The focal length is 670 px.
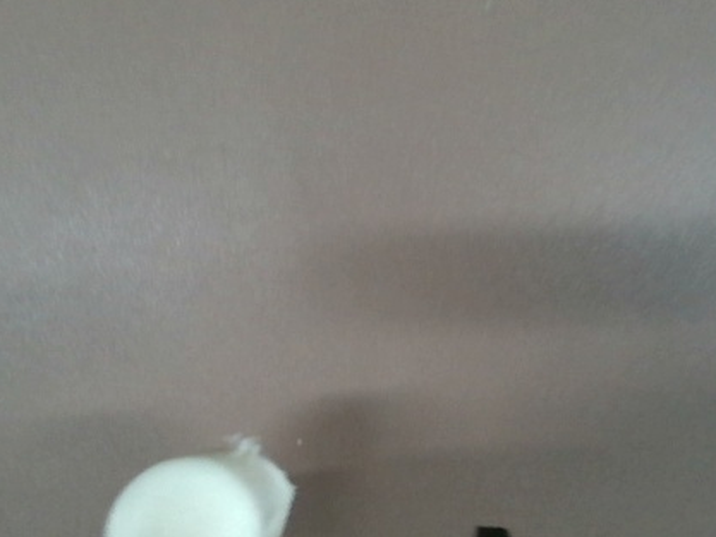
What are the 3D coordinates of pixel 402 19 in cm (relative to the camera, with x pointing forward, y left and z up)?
(21.0, -1.4, 7.6)

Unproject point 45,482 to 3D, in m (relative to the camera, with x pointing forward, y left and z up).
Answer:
(0.212, 0.103, -0.070)

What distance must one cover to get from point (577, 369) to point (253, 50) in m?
0.143

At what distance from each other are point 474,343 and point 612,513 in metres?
0.074

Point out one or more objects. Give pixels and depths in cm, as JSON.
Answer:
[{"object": "bun", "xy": [193, 532], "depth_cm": 12.6}]

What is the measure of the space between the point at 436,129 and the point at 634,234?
7.1 cm

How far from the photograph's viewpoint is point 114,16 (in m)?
0.209

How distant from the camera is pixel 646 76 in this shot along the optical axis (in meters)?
0.211

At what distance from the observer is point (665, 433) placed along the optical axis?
21.3 cm

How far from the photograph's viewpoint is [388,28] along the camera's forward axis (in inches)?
8.26

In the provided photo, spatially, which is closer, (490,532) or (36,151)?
(490,532)

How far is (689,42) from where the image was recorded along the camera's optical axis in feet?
0.691

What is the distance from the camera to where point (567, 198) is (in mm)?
211

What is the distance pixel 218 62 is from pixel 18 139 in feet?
0.220

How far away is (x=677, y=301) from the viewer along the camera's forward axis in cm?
21.2

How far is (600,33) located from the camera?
0.690ft

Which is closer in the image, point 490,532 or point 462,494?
point 490,532
